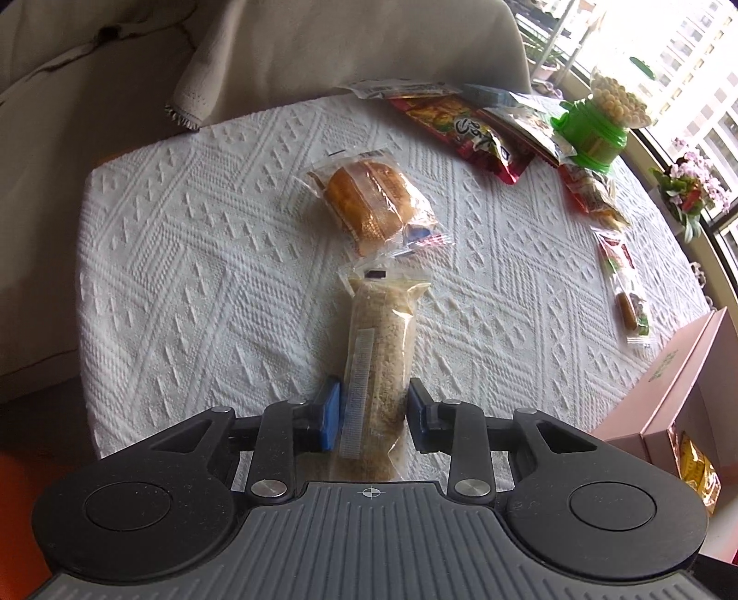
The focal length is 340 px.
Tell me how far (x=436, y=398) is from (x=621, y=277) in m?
0.21

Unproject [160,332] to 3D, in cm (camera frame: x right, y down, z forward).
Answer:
(-10.9, 1.5, 15.4)

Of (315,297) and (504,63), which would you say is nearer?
(315,297)

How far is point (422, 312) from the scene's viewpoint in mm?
190

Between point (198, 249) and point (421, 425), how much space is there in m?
0.15

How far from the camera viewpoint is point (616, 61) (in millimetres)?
1272

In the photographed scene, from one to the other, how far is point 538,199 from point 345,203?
172 mm

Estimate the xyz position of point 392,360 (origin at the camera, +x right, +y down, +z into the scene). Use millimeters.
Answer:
(9, 23, 136)

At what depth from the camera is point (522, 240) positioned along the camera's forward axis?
0.23 m

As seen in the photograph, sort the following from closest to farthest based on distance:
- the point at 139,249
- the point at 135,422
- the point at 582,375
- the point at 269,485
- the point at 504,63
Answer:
the point at 269,485 → the point at 135,422 → the point at 139,249 → the point at 582,375 → the point at 504,63

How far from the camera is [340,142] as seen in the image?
9.12 inches

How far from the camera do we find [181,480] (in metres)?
0.06

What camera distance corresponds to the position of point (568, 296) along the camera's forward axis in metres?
0.22

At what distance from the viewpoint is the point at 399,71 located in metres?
0.26

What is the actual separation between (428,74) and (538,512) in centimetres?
34.1

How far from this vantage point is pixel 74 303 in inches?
5.72

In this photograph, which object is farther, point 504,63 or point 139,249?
point 504,63

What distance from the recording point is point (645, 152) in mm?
1252

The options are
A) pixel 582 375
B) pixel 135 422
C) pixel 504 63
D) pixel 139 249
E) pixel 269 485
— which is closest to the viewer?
pixel 269 485

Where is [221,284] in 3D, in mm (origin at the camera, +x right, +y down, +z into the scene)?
(-80, -10, 172)

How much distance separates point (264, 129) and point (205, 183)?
65 mm

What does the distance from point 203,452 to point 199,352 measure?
0.330ft
